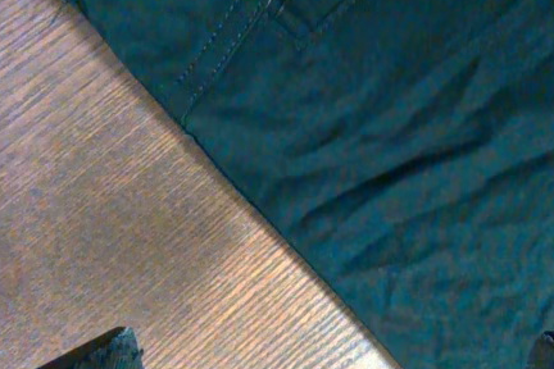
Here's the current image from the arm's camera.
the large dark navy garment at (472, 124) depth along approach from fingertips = 131 mm
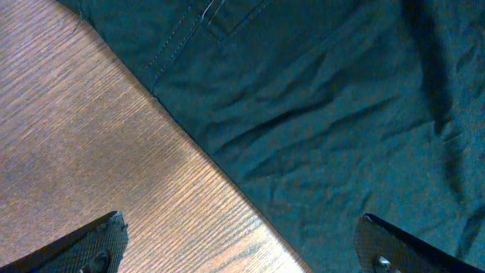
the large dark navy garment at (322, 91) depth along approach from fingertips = 131 mm
